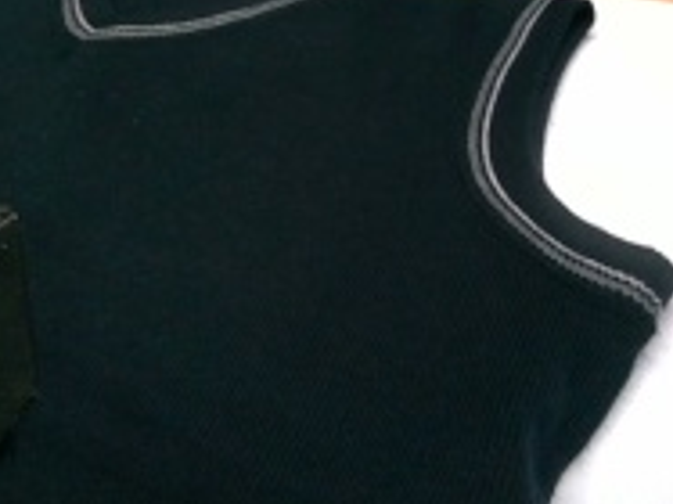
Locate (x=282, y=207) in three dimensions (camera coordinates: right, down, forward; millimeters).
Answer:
(-16, -14, 234)

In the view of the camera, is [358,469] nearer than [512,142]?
Yes

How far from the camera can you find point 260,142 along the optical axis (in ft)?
0.864

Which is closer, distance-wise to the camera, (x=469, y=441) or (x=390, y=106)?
(x=469, y=441)

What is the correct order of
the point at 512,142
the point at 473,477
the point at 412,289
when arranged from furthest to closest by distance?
the point at 512,142 → the point at 412,289 → the point at 473,477

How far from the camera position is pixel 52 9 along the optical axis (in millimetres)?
357

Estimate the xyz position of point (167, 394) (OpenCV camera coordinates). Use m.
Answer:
(-0.038, 0.032, 0.180)

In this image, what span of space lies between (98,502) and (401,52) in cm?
22.0

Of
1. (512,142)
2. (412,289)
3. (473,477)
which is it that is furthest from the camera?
(512,142)

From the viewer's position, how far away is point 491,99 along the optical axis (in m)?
0.285

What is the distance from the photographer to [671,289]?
0.205 meters

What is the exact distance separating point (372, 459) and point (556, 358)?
5.1 cm

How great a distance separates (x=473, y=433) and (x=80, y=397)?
8.8cm

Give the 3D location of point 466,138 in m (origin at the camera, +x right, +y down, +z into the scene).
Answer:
(0.044, -0.039, 0.263)

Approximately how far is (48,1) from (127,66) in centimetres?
8.8

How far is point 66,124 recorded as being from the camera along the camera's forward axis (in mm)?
271

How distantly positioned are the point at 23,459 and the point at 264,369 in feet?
0.179

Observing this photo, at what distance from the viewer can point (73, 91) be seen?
291 mm

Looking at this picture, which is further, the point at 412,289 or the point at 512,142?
the point at 512,142

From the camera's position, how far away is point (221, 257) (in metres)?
0.216

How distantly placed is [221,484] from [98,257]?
3.15 inches

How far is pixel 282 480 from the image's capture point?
16.5 centimetres

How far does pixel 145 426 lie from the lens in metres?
0.174
